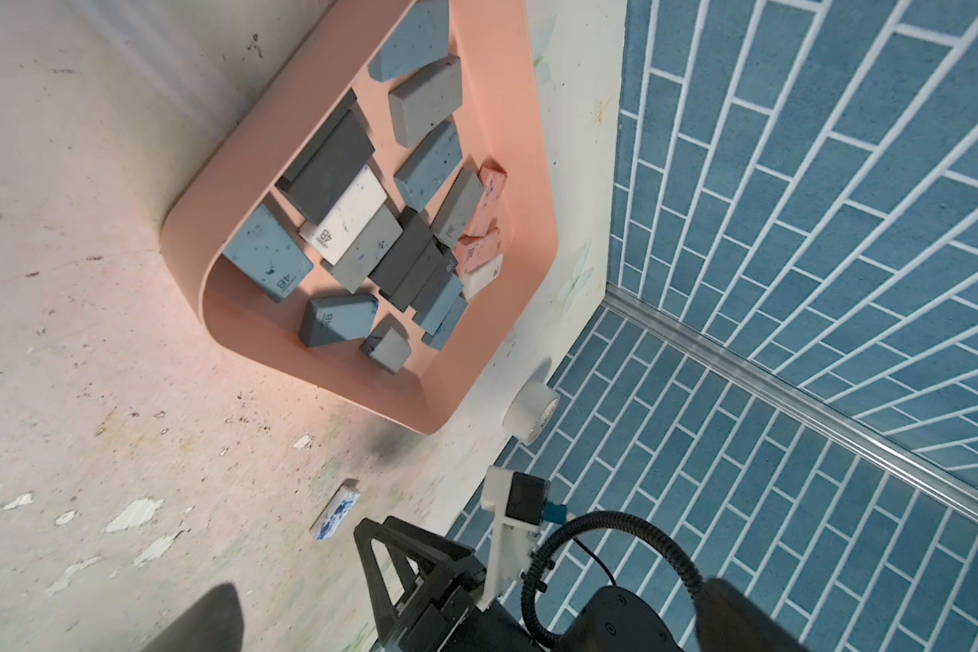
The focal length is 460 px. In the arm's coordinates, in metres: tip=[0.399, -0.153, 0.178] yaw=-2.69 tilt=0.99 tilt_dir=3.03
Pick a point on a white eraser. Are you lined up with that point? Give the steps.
White eraser: pixel (334, 233)
Spot straight below the gripper: (86, 234)
Error right in the picture ≈ 0.080 m
Error up in the picture ≈ -0.050 m
Picture right, in the arm's axes = (cos(yaw), sin(yaw)) = (cos(-2.69), sin(-2.69)) = (-0.900, -0.436)
Picture up, in the arm's axes = (-sin(yaw), cos(yaw)) = (0.436, -0.900)
Move = error right * picture right + error up * picture up = 0.080 * (-0.900, -0.436) + (-0.050) * (0.436, -0.900) = (-0.094, 0.010) m
Goal = tip + move = (0.399, -0.153) + (-0.094, 0.010) = (0.305, -0.143) m
Distance to move = sqrt((-0.094)^2 + 0.010^2) = 0.095 m
Lined up (within 0.02 m)? 0.095 >= 0.02, so no
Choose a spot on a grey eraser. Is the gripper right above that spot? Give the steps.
Grey eraser: pixel (426, 98)
Spot straight below the gripper: (86, 234)
Error right in the picture ≈ 0.150 m
Error up in the picture ≈ -0.015 m, after correcting for the viewing angle (in raw pixels, the point is above the landing spot)
Picture right, in the arm's axes = (cos(yaw), sin(yaw)) = (cos(-2.69), sin(-2.69)) = (-0.900, -0.436)
Picture up, in the arm's axes = (-sin(yaw), cos(yaw)) = (0.436, -0.900)
Move = error right * picture right + error up * picture up = 0.150 * (-0.900, -0.436) + (-0.015) * (0.436, -0.900) = (-0.142, -0.052) m
Goal = tip + move = (0.399, -0.153) + (-0.142, -0.052) = (0.257, -0.205) m
Distance to move = sqrt((-0.142)^2 + (-0.052)^2) = 0.151 m
Lined up (within 0.02 m)? 0.151 >= 0.02, so no
